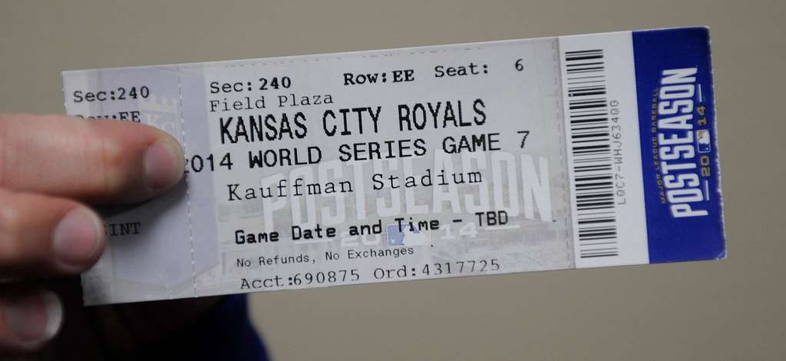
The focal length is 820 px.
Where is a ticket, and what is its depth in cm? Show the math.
Location: (417, 164)
Endpoints: (105, 211), (714, 140)
Size in pixels = √((714 − 105)² + (211 − 140)²) = 613 px
Physical size ≈ 13.3 cm
Depth = focal length × physical size / size in pixels = 820 × 13.3 / 613 = 17.8 cm
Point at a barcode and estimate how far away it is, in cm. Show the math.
Location: (590, 154)
Endpoints: (584, 51), (598, 256)
Size in pixels = √((598 − 584)² + (256 − 51)²) = 205 px
Physical size ≈ 4.5 cm
Depth = focal length × physical size / size in pixels = 820 × 4.5 / 205 = 18.0 cm
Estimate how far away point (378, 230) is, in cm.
17.8
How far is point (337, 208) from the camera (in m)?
0.18
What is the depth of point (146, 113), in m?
0.18
